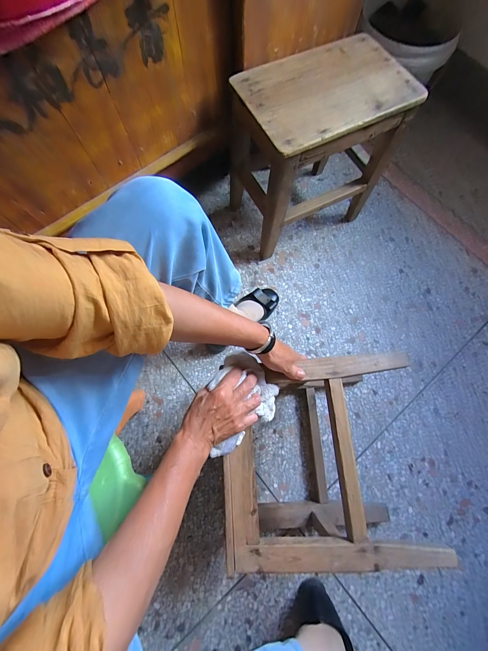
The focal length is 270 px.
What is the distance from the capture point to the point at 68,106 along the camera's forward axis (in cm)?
41.2

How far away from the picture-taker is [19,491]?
0.711 feet

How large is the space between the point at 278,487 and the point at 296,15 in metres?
0.967

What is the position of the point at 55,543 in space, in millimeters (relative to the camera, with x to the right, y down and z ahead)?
(-182, 210, 263)

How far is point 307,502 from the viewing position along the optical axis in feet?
1.928

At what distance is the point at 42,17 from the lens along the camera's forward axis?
12.34 inches

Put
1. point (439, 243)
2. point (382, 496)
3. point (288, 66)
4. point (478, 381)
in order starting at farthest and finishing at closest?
point (439, 243), point (478, 381), point (382, 496), point (288, 66)

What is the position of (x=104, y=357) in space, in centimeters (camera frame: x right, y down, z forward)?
(-17.5, 4.0, 34.1)

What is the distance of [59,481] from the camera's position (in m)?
0.266

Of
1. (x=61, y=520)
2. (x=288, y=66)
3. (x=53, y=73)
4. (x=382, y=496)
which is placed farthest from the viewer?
(x=382, y=496)

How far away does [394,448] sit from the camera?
650mm

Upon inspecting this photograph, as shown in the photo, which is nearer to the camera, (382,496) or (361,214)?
(382,496)

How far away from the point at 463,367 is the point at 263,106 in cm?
77.4

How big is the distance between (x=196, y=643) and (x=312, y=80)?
1122mm

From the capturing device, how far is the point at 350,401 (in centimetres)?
67.9

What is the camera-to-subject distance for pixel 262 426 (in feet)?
2.141

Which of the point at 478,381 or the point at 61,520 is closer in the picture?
the point at 61,520

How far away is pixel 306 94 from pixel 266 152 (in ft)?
0.530

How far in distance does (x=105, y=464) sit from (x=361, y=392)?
0.574m

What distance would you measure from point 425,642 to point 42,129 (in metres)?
1.152

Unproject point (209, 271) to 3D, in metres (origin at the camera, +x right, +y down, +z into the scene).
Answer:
(-0.050, -0.078, 0.398)

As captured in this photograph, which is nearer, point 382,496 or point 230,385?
point 230,385

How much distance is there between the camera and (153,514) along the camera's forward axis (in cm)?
29.6
